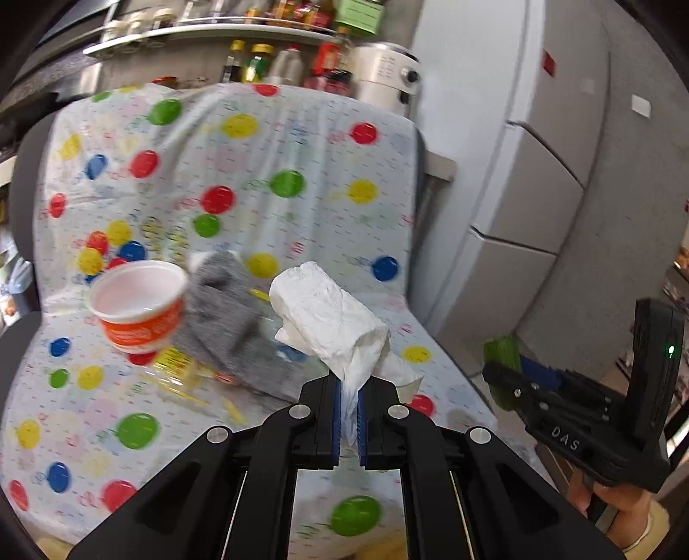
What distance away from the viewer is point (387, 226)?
432 mm

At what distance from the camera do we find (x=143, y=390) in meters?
0.216

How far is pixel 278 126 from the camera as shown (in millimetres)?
325

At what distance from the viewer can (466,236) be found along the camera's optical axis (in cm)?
55.2

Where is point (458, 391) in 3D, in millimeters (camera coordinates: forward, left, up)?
(325, -154, -135)

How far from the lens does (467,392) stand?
0.323 m

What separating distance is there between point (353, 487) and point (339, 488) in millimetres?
14

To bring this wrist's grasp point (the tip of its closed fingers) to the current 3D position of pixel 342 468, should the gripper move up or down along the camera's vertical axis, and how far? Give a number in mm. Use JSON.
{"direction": "down", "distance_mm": 137}

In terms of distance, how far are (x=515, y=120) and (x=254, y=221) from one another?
1.767 feet

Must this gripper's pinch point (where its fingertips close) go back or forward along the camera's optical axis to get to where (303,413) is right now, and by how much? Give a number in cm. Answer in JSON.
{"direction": "back", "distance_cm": 5.5}

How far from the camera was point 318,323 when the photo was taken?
0.113 metres

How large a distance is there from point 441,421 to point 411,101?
2.428 feet

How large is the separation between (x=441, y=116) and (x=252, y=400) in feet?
2.493

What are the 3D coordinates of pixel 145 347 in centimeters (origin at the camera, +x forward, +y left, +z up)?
(24.1, 23.6, -6.4)

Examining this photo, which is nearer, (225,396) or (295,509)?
(295,509)

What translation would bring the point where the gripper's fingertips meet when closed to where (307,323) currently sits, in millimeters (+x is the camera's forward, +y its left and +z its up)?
(-18, 17, 22)

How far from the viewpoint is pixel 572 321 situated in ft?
2.370

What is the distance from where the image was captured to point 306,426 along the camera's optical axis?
7.3 cm

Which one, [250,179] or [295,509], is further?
[250,179]

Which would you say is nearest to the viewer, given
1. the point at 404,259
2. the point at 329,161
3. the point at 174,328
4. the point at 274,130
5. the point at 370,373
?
the point at 370,373

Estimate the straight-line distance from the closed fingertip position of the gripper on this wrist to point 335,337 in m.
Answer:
0.028

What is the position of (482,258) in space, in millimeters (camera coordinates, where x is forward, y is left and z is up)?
(541, -308, 80)

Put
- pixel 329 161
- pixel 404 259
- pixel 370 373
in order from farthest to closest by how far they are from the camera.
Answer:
pixel 404 259
pixel 329 161
pixel 370 373

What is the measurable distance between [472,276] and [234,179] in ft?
1.716

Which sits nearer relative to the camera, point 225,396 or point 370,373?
point 370,373

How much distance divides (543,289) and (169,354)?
1157mm

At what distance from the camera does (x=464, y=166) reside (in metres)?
0.529
